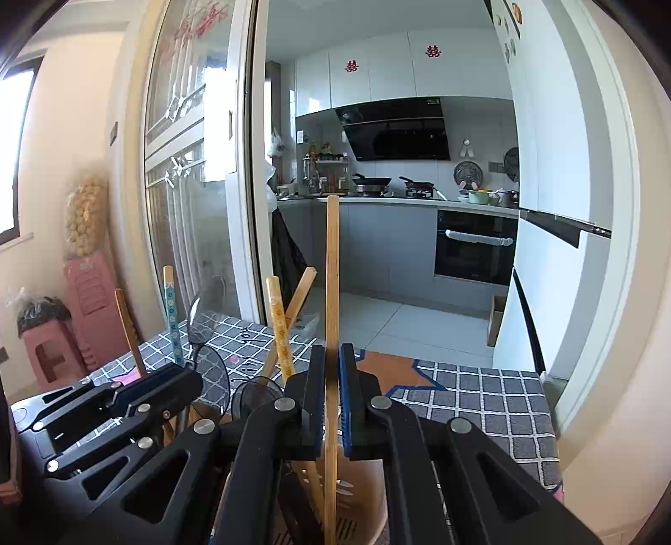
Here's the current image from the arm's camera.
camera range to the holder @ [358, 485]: 13.3 centimetres.
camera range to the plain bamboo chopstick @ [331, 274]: 13.2 centimetres.
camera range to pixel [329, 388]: 11.7 centimetres.
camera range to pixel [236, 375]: 37.7 centimetres.
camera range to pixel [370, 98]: 171.4 centimetres.
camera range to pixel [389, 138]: 202.4 centimetres.
